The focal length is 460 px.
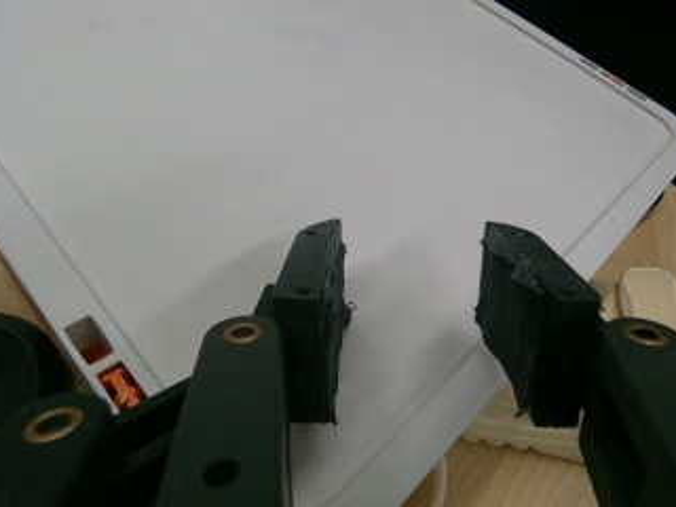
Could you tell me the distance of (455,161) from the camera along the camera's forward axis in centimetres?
15.2

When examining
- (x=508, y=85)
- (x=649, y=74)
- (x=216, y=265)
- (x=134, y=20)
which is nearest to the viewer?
(x=216, y=265)

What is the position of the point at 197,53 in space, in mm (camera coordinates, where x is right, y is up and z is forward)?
(-48, 69, 160)

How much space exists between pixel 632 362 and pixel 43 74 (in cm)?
16.2

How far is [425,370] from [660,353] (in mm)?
51

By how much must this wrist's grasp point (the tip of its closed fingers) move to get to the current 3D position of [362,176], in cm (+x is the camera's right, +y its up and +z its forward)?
(-1.0, 2.5, 2.8)

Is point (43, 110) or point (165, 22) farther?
point (165, 22)

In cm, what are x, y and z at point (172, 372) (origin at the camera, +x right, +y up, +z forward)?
(-3.2, -2.3, 9.2)

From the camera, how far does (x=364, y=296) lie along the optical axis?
0.368ft

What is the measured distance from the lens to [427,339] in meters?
0.109

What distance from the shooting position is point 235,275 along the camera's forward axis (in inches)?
4.27

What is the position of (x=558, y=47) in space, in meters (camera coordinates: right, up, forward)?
(0.108, 0.101, 0.217)

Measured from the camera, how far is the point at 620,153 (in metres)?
0.174

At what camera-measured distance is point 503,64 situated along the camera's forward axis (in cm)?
19.9

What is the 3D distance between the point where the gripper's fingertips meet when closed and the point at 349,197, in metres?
0.031

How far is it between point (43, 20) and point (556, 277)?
0.567ft

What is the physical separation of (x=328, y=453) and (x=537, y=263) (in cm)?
5.0

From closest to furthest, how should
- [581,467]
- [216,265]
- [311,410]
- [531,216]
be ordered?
[311,410]
[216,265]
[531,216]
[581,467]

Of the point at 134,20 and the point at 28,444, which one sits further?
the point at 134,20

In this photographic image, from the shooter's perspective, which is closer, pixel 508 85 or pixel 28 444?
pixel 28 444

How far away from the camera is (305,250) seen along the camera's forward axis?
8.5cm

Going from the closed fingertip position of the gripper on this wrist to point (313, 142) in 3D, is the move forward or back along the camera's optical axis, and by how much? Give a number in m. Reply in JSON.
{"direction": "forward", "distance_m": 0.034}

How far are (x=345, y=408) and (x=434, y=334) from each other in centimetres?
2.9

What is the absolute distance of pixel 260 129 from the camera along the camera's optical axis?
0.143 meters

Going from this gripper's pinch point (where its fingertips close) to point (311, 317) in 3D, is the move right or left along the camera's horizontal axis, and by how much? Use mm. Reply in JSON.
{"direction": "left", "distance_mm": 21}

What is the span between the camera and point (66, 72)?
5.54 inches

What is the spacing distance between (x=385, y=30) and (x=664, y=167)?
12.7 cm
